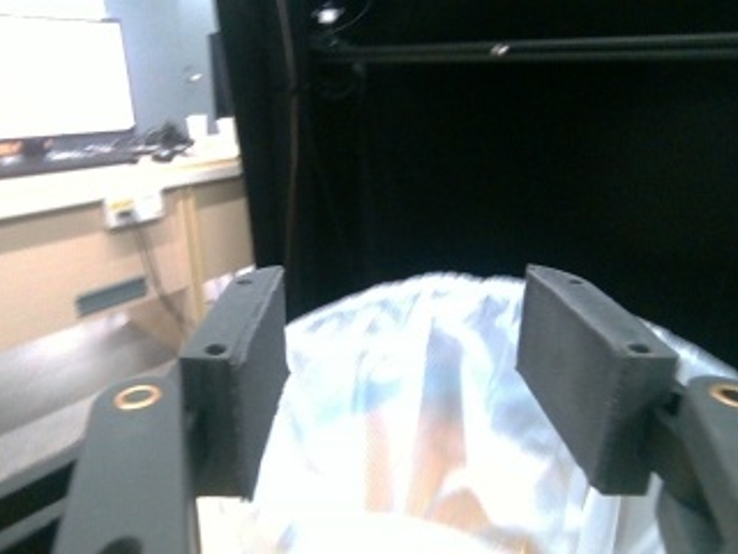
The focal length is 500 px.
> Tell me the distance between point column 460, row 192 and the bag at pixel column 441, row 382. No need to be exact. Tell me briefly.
Straight line: 40 inches.
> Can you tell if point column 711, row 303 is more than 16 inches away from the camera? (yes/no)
yes
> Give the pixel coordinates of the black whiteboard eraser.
This photo doesn't show any black whiteboard eraser.
